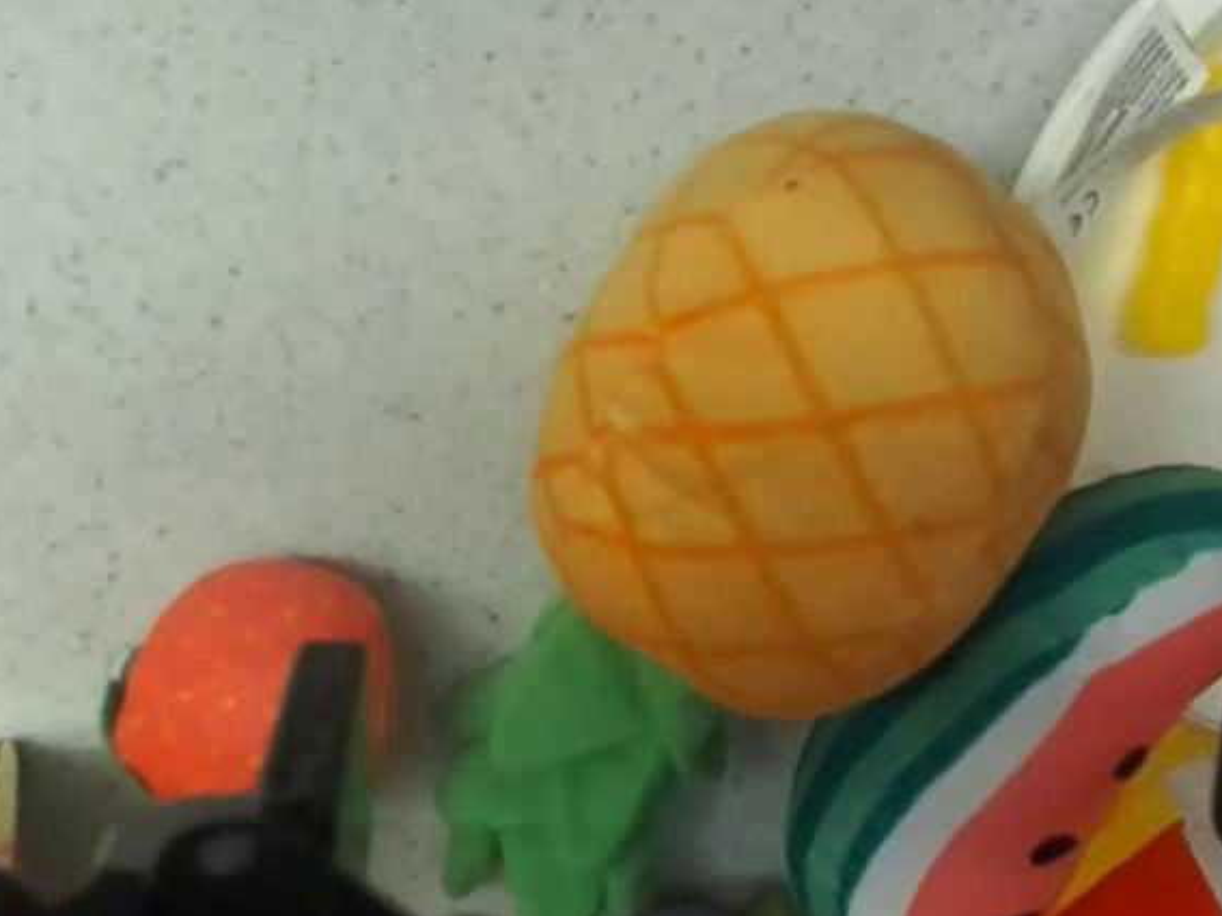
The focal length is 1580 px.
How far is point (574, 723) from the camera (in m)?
0.30
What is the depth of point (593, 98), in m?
0.29
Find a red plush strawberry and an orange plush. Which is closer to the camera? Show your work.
Red plush strawberry: pixel (197, 692), depth ≈ 28.5 cm
Orange plush: pixel (820, 395), depth ≈ 22.5 cm
Comparison: 22.5 < 28.5
Closer to the camera: orange plush
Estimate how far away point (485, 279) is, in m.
0.30
